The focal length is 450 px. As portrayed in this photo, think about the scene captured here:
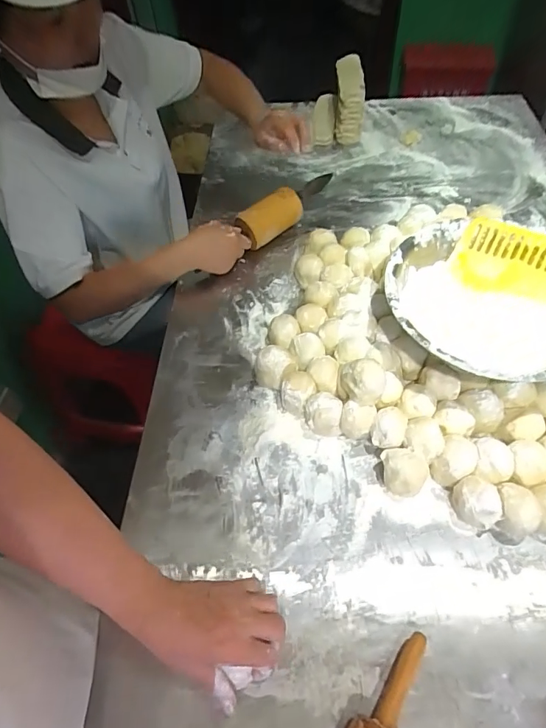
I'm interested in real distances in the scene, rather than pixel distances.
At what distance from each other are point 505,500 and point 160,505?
41.3 cm

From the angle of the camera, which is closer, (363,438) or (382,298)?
(363,438)

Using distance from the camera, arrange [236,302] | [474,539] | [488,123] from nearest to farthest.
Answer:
[474,539]
[236,302]
[488,123]

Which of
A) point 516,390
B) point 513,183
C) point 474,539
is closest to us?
point 474,539

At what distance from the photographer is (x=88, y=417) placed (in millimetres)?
1372

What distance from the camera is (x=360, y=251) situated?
0.77 meters

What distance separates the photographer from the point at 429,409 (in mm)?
586

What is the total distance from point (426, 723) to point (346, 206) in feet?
2.78

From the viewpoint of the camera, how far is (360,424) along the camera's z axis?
57.3 cm

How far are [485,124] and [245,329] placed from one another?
0.85 metres

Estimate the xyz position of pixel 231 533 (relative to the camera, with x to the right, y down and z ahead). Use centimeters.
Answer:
(-5.0, 20.8, 54.4)

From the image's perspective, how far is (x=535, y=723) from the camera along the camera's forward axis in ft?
1.42

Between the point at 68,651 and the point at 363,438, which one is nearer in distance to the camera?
the point at 68,651

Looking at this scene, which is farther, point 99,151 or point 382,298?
point 99,151

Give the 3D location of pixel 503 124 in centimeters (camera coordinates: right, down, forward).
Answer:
(56.6, -58.8, 109.3)

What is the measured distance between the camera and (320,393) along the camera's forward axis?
1.971ft

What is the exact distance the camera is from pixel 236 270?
0.83 m

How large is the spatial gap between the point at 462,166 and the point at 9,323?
1117 mm

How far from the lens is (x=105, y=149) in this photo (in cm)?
80.2

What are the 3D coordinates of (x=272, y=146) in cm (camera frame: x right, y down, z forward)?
(-0.1, -36.9, 75.7)

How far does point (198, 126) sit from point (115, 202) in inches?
55.85

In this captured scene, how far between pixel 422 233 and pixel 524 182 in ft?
1.55

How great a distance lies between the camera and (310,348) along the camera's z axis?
0.65 metres
